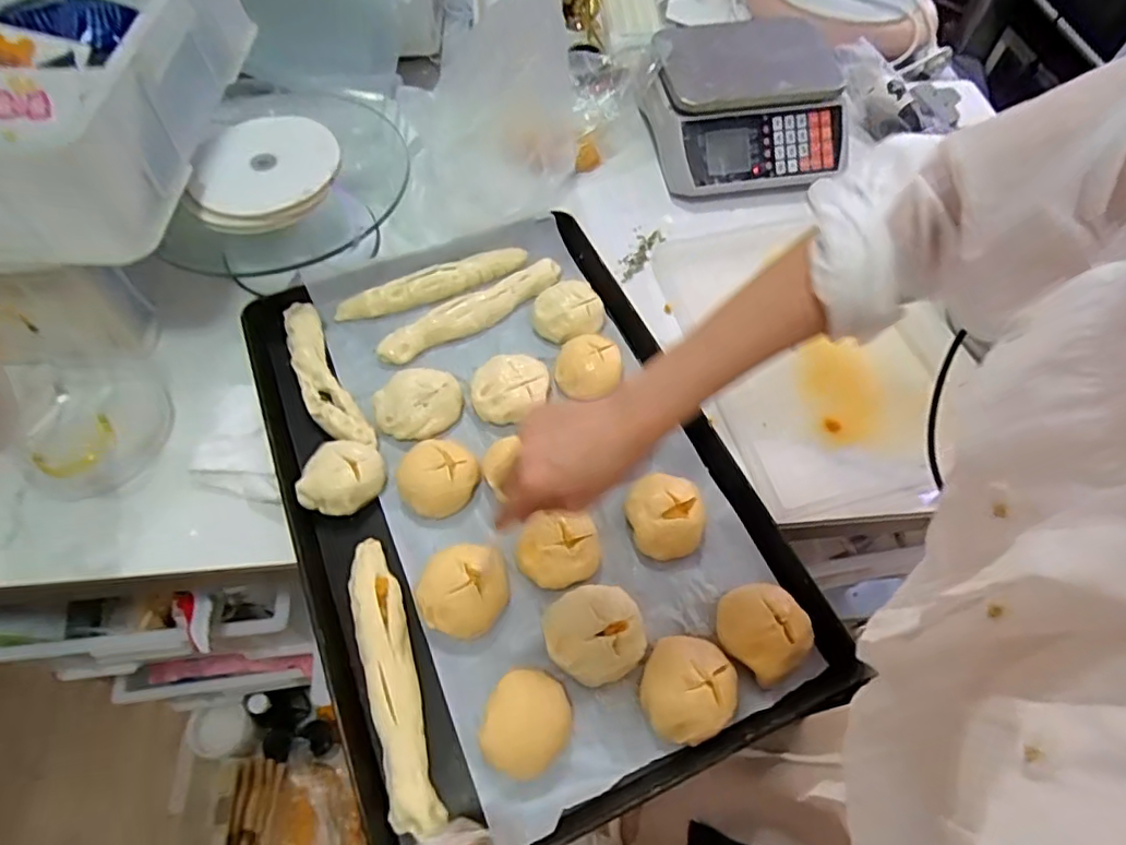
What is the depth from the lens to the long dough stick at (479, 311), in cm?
70.0
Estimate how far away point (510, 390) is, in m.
0.623
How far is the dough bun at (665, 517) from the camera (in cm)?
57.1
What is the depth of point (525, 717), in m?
0.465
